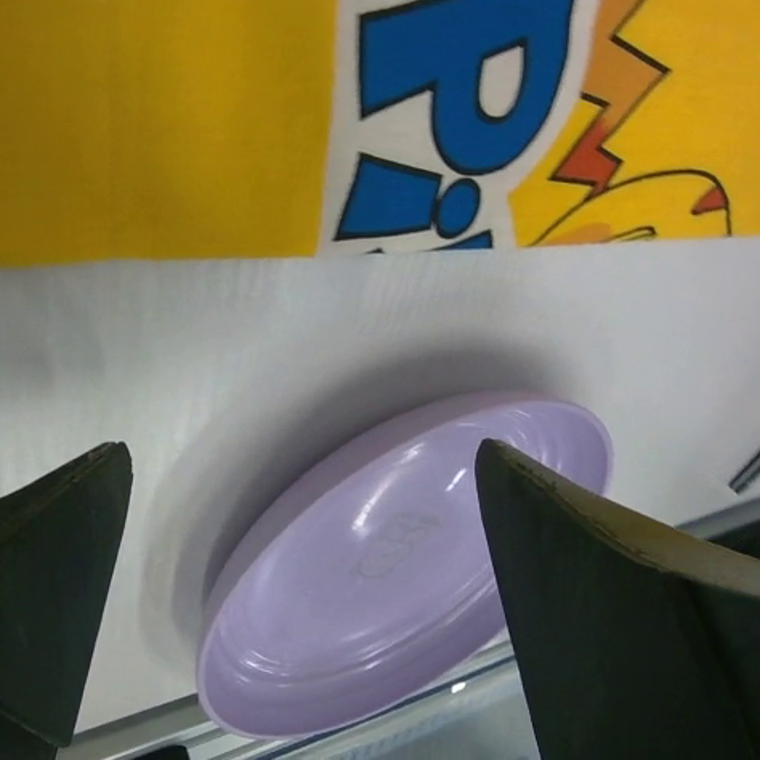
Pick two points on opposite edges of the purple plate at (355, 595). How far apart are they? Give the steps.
Actual size ≈ 18.2 cm
Edges: (200, 700), (592, 415)
Size in the image = √((592 − 200)² + (700 − 415)²) = 485 px
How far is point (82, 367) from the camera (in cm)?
16.0
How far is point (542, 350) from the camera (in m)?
0.25
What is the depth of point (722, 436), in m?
0.39
